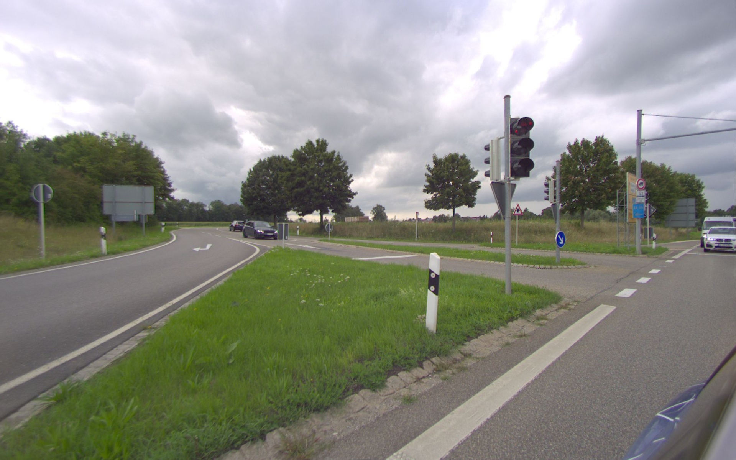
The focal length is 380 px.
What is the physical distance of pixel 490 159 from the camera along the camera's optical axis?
25.5 ft

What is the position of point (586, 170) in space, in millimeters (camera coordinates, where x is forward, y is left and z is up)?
(42314, -24818, 5961)

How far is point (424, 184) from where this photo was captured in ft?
129

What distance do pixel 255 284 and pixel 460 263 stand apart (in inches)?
348

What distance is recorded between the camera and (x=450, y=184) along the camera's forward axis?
129ft

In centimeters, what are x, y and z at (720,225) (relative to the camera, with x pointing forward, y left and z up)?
(2554, -2395, -3)

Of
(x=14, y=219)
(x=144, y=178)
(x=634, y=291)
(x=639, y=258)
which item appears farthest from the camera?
(x=144, y=178)

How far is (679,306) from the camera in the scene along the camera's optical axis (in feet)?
22.7

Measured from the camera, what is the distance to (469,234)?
1519 inches

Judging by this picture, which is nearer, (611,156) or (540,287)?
(540,287)

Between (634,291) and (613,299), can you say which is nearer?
(613,299)

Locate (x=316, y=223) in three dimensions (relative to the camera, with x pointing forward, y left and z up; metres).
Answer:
(48.22, 5.93, 0.23)

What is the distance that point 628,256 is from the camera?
18.2 metres

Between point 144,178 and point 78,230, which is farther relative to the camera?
point 144,178

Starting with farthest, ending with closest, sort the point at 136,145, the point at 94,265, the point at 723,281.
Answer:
the point at 136,145 > the point at 94,265 > the point at 723,281

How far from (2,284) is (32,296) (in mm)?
2074

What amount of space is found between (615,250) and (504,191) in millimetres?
17081

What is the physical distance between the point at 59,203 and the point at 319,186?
22929 mm

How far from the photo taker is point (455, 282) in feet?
25.9

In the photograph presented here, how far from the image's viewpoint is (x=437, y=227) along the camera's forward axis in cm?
4020

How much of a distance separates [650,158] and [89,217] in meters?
66.4

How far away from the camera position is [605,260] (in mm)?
15762

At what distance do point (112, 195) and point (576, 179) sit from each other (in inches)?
1739
